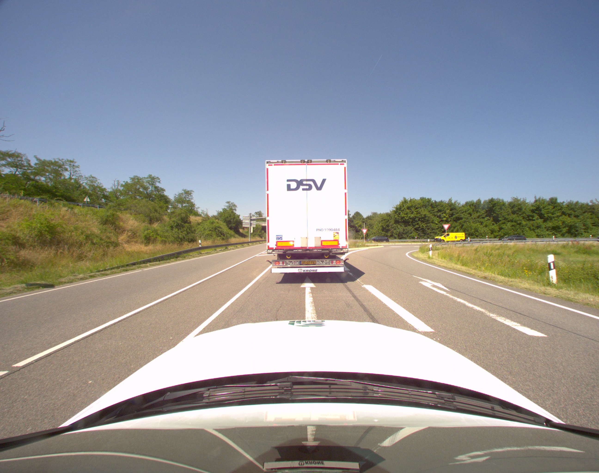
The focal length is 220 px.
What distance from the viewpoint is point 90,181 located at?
128 feet

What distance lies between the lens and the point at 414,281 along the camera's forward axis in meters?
7.45

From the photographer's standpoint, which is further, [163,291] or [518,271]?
[518,271]

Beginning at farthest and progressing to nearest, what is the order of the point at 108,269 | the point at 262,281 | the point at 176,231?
the point at 176,231 > the point at 108,269 > the point at 262,281

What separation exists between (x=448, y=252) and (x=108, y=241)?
2546cm

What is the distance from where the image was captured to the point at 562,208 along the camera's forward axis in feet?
177

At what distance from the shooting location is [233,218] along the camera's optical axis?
7096cm

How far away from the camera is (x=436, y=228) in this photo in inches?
1961

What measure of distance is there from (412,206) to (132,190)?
67573 mm

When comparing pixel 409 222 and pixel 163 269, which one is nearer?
pixel 163 269

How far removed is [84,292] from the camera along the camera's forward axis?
647 cm

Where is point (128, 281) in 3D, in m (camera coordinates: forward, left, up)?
(8.03, 6.29, -1.64)

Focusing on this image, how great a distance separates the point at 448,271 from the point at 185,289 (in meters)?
10.5

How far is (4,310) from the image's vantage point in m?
4.87

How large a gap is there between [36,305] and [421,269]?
12.9m

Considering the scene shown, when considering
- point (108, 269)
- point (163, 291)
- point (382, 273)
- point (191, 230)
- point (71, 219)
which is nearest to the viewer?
point (163, 291)

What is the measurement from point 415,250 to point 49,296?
27.8 meters

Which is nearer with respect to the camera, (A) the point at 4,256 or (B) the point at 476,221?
(A) the point at 4,256

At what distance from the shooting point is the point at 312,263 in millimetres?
7456

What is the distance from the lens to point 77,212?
57.5ft

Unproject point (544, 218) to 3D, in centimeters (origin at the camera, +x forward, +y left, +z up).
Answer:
(5067, -5447, 372)

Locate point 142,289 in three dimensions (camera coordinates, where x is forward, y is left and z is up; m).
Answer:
(6.90, 4.96, -1.64)

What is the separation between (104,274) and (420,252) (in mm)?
22268
